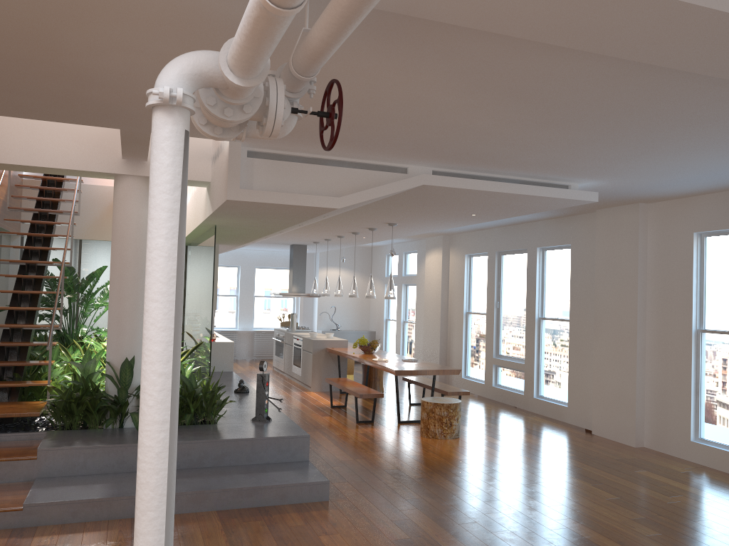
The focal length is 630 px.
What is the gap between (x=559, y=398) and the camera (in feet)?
27.9

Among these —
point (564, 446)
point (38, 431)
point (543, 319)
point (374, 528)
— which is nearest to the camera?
point (374, 528)

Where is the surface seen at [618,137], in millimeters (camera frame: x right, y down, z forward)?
(1715, -916, 4266)

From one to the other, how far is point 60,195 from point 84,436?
4.33 m

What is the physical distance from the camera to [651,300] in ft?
22.8

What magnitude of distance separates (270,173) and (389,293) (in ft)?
11.5

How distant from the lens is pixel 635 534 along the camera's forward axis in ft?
14.3

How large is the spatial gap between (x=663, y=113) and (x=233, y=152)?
2926mm

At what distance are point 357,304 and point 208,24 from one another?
12491 millimetres

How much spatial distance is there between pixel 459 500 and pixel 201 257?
4.40 m

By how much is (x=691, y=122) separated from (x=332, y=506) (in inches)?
141

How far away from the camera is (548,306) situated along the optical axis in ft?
29.1

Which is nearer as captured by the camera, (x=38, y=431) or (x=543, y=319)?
(x=38, y=431)

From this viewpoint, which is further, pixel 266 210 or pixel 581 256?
pixel 581 256

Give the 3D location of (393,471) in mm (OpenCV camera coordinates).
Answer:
(260, 1795, 5695)

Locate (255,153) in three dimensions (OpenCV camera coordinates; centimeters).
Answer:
(-86, -94, 496)

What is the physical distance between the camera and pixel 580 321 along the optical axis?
317 inches

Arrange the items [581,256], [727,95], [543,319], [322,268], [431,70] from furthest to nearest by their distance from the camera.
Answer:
[322,268] → [543,319] → [581,256] → [727,95] → [431,70]

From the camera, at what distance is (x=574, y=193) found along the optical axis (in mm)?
5805

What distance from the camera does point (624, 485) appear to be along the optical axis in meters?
5.50

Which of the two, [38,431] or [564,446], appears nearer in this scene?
[38,431]

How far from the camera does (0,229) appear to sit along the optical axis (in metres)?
8.00
